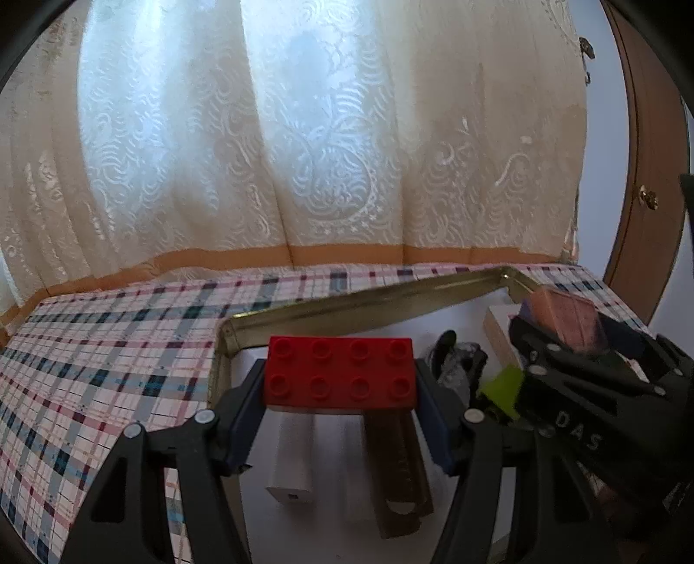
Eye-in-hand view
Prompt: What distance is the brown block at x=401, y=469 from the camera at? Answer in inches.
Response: 3.8 inches

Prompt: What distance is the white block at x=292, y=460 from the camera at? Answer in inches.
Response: 4.1 inches

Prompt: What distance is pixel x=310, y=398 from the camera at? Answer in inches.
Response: 3.8 inches

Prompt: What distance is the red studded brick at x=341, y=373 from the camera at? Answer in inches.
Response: 4.0 inches

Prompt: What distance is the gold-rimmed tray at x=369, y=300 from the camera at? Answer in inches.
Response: 8.6 inches

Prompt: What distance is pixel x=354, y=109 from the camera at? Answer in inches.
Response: 8.9 inches

